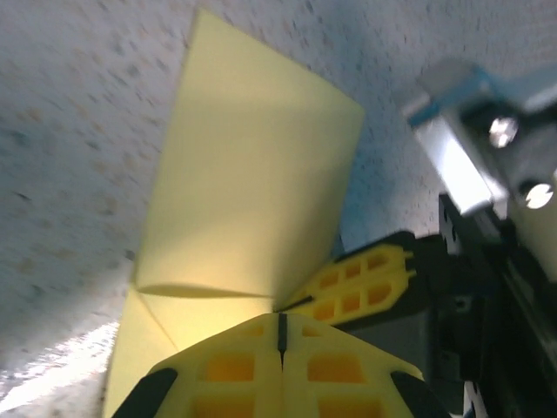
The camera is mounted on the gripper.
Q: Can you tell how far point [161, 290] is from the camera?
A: Depth: 0.118 m.
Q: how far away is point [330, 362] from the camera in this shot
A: 0.072 m.
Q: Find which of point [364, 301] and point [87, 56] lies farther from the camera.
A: Point [364, 301] is further.
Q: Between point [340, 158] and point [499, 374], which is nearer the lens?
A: Point [499, 374], it seems.
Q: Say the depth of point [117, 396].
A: It's roughly 0.113 m from the lens.
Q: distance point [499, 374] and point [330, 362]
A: It's about 0.073 m.
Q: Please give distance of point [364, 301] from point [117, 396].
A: Roughly 0.092 m.
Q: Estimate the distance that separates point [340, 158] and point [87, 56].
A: approx 0.114 m
